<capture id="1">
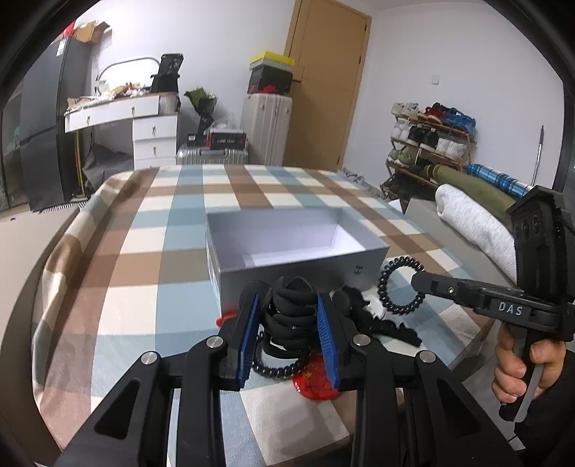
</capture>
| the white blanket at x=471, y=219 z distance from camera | 13 in. |
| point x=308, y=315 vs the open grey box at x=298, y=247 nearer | Point x=308, y=315. |
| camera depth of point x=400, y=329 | 8 in. |
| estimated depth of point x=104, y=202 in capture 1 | 11 in. |
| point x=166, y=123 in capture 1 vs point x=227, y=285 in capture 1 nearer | Point x=227, y=285 in capture 1. |
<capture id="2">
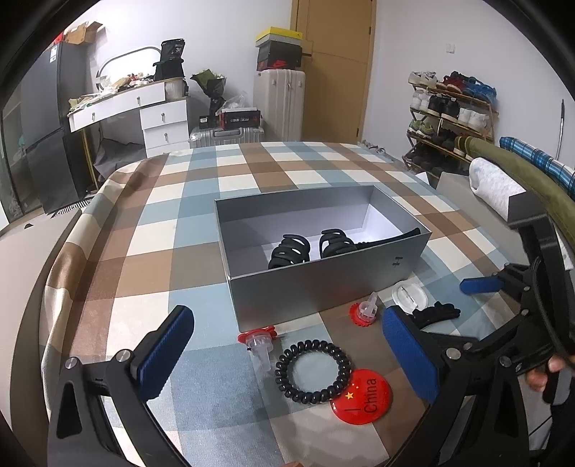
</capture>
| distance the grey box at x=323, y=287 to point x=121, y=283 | 8 in. |
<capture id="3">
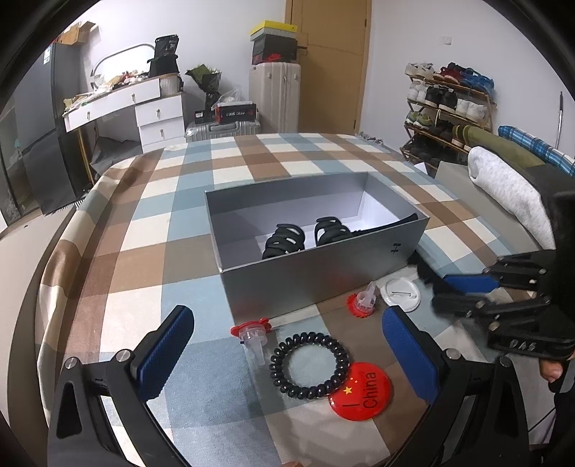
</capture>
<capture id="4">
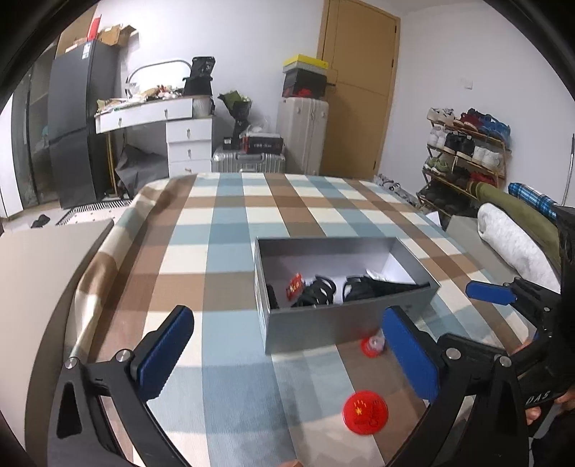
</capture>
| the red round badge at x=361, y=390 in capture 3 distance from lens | 5 in. |
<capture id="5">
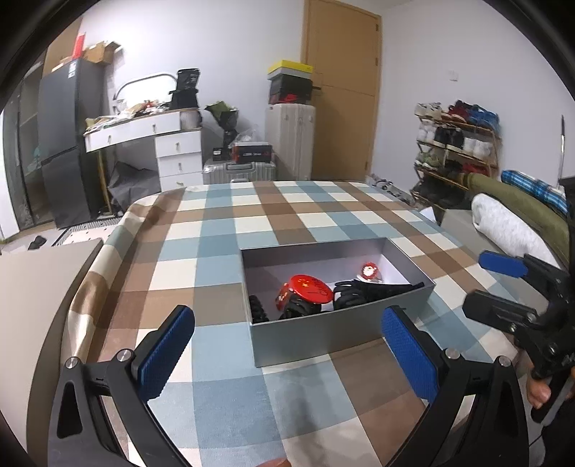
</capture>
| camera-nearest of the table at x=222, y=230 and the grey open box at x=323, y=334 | The grey open box. |
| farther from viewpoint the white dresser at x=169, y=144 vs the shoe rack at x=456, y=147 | The white dresser. |
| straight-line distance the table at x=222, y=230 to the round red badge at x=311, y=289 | 10 in. |
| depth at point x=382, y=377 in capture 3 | 5 in. |
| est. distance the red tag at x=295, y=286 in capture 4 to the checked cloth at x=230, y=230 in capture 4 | 7 in. |
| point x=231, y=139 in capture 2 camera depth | 47 in. |
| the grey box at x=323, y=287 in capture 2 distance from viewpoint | 6 in. |
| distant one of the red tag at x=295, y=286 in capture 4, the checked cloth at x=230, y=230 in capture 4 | The checked cloth. |
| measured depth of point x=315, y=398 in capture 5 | 6 in. |
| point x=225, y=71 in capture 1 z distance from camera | 56 in. |
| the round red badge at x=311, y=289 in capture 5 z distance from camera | 8 in. |
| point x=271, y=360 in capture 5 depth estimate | 7 in. |
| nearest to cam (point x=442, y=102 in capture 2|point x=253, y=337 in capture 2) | Point x=253, y=337 in capture 2. |
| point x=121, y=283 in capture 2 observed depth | 7 in. |
